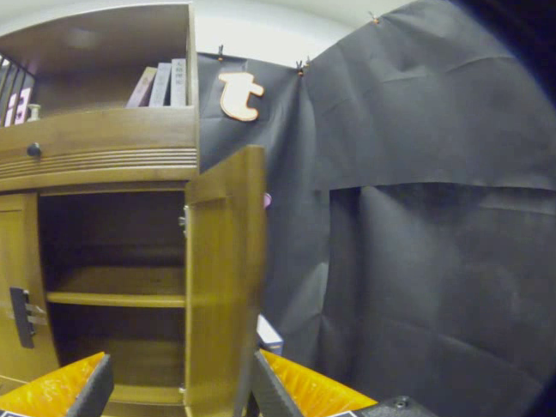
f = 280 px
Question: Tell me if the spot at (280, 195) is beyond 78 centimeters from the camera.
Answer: yes

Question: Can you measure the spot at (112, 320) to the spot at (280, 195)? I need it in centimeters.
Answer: 81.1

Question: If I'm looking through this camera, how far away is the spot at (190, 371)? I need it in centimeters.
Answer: 38.1

